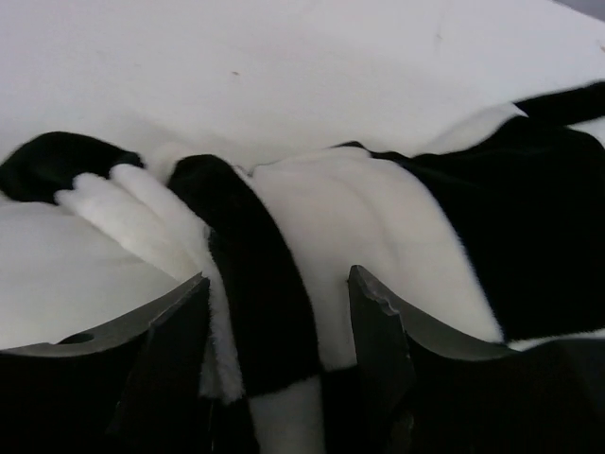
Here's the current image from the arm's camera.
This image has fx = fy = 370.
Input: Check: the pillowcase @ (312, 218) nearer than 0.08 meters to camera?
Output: No.
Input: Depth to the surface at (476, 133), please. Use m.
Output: 0.296 meters.
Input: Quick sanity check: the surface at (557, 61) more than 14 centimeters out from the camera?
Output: Yes.
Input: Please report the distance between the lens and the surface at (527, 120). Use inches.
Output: 11.1 inches.
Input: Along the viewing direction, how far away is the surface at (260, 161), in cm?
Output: 30.6 centimeters.
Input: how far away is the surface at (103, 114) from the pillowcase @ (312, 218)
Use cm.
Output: 25.0 centimeters.
